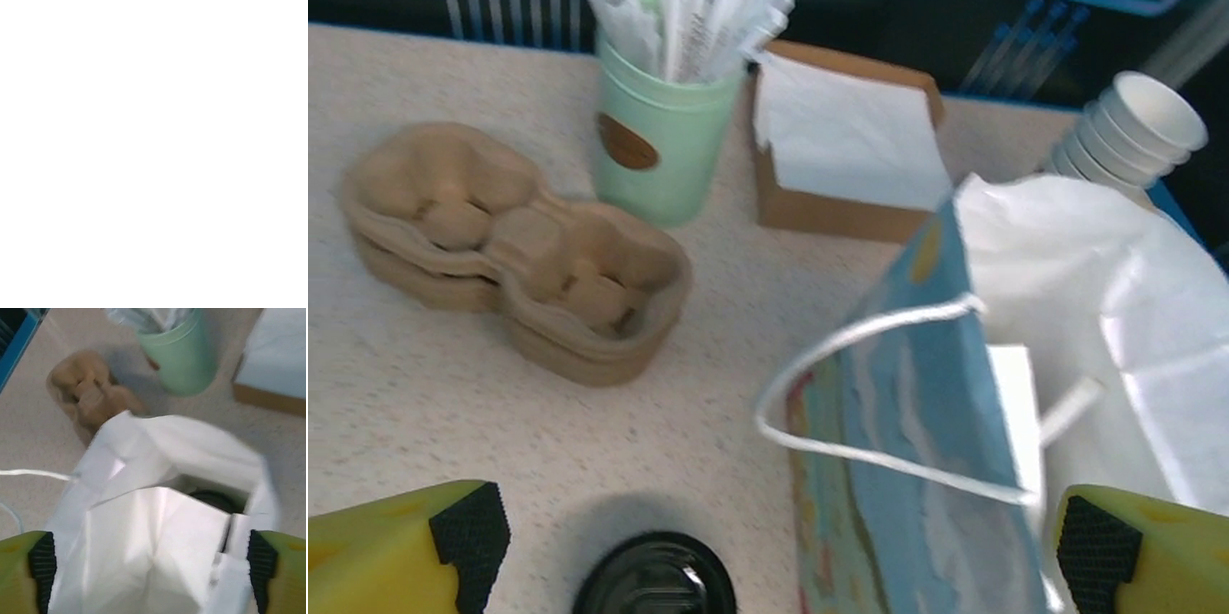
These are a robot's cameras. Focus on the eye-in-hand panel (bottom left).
Operator: What is the separation between the fingertips and the bag near x=145, y=547?
[1] 117.4 centimetres
[2] 56.0 centimetres
[3] 12.7 centimetres
[4] 26.7 centimetres
Robot: [4] 26.7 centimetres
Operator: Exercise: find the lateral displacement from the fingertips to the takeout coffee near x=213, y=499.
[1] right by 6.8 centimetres
[2] left by 6.8 centimetres
Robot: [1] right by 6.8 centimetres
Operator: In gripper-forward terms, how far away is the takeout coffee near x=213, y=499 from the tips?
[1] 11.7 centimetres
[2] 19.8 centimetres
Robot: [2] 19.8 centimetres
